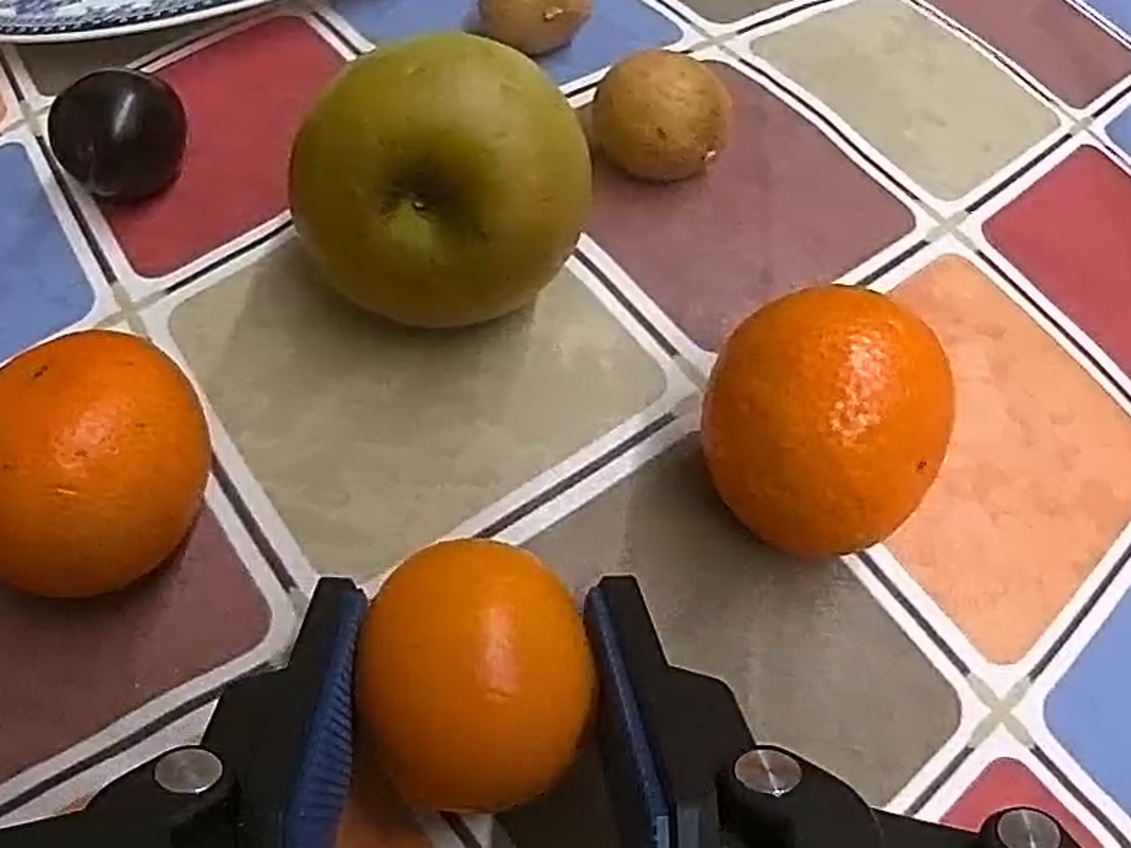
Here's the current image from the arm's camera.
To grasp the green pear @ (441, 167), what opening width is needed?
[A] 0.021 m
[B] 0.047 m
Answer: B
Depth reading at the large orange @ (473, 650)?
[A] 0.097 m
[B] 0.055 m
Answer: A
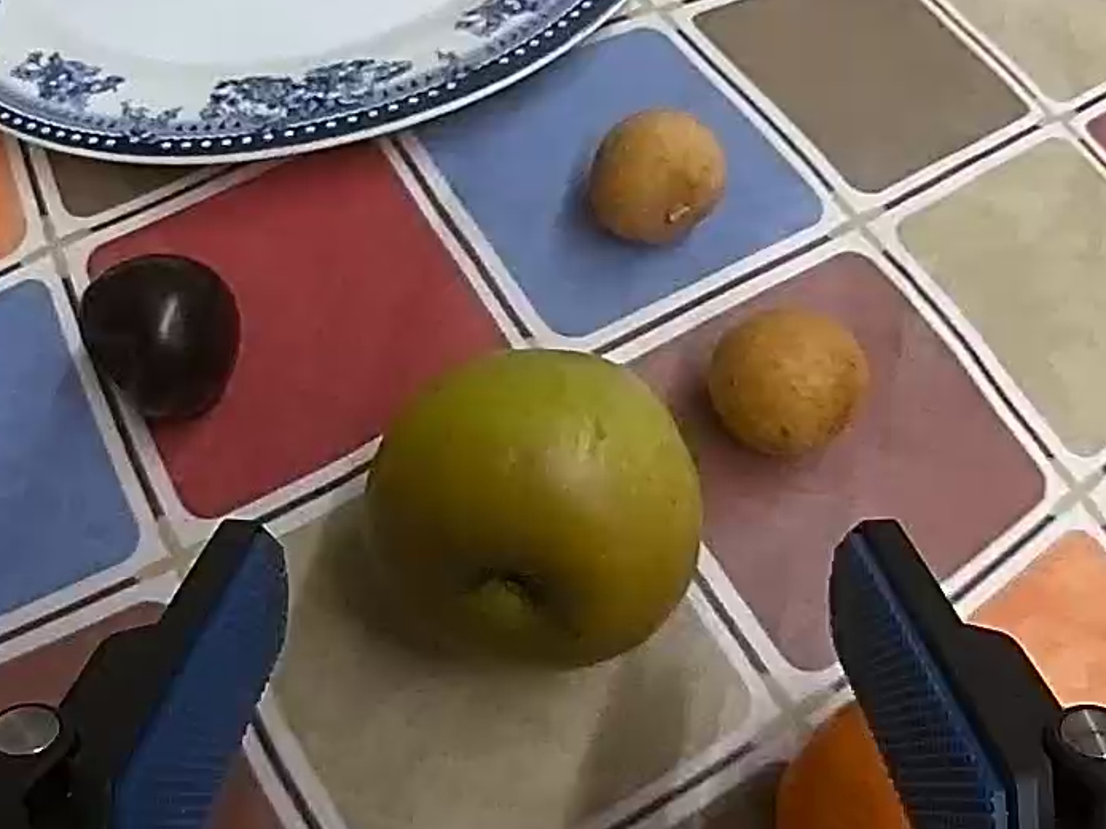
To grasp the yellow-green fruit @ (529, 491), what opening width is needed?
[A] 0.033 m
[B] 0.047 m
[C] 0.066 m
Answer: B
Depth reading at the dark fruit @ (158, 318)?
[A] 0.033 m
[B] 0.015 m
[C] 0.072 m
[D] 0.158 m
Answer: D
